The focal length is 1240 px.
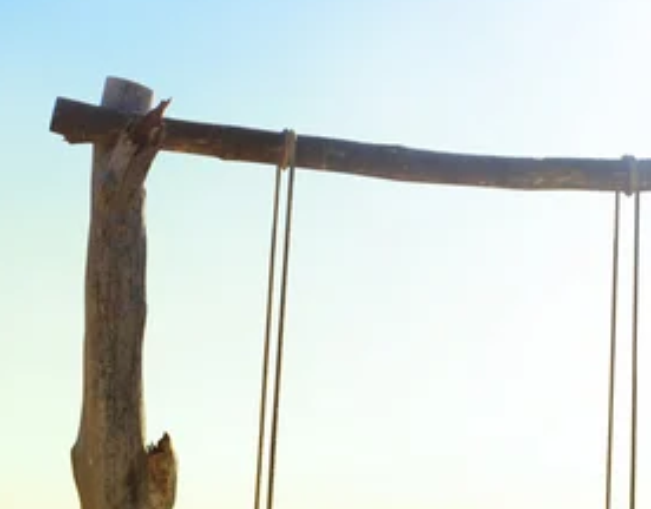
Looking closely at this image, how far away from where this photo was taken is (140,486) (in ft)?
16.5

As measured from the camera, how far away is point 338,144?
5.65 metres

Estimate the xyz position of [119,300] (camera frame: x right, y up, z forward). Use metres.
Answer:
(-0.84, -0.19, 5.14)

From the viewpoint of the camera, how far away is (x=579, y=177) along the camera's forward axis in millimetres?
5869

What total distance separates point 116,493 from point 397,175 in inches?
74.7

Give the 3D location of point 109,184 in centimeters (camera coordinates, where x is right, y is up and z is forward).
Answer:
(-88, 28, 521)

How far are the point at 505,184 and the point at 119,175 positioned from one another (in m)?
1.80

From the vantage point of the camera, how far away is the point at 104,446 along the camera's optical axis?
506 centimetres

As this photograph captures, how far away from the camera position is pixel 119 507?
501 cm

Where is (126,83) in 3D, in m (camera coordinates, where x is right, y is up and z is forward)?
(-0.84, 0.72, 5.43)

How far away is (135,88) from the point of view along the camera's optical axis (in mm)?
5446

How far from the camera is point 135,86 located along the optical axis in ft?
17.9

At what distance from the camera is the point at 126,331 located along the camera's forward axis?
202 inches

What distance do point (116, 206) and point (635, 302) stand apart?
7.64 ft

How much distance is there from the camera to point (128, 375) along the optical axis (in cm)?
512

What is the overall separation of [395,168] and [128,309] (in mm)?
1395

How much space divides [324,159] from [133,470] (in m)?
1.62
